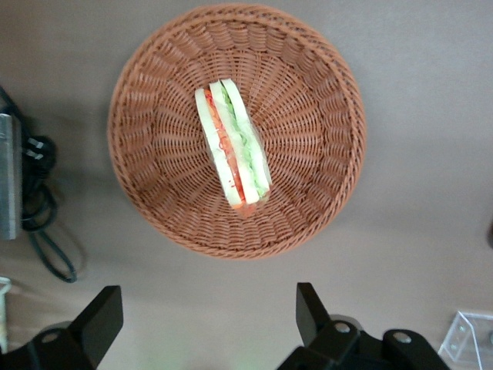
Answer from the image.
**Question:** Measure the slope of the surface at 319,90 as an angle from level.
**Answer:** 64°.

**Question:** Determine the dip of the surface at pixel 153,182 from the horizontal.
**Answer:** 58°.

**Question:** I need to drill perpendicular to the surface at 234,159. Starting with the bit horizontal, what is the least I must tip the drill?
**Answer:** 43°.

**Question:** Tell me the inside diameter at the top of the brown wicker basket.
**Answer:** 27.4 centimeters.

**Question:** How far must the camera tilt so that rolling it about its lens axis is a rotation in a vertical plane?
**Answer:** 70°.

